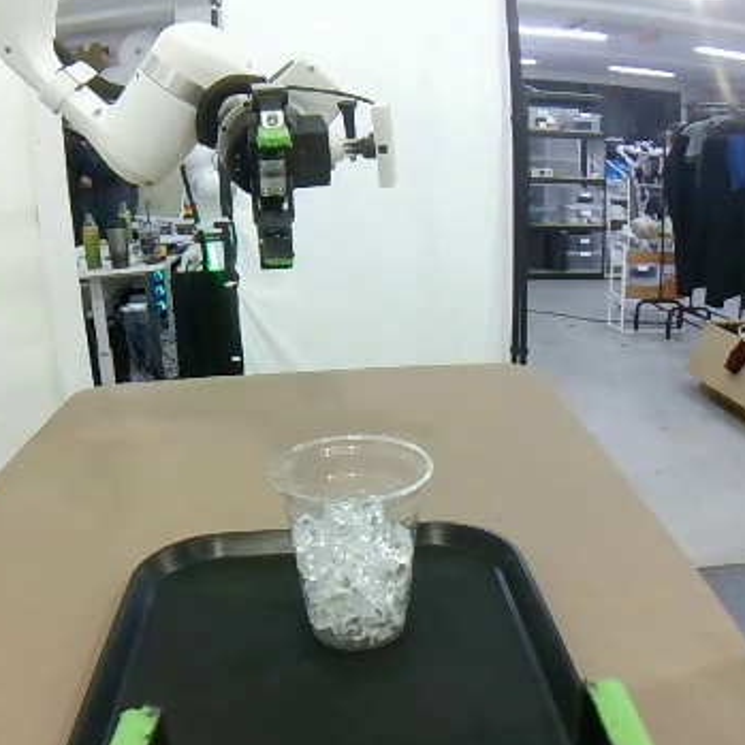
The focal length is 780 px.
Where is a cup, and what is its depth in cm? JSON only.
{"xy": [349, 502], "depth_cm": 38.5}
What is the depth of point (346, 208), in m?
2.415
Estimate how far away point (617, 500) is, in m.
0.550
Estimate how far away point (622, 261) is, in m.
4.502
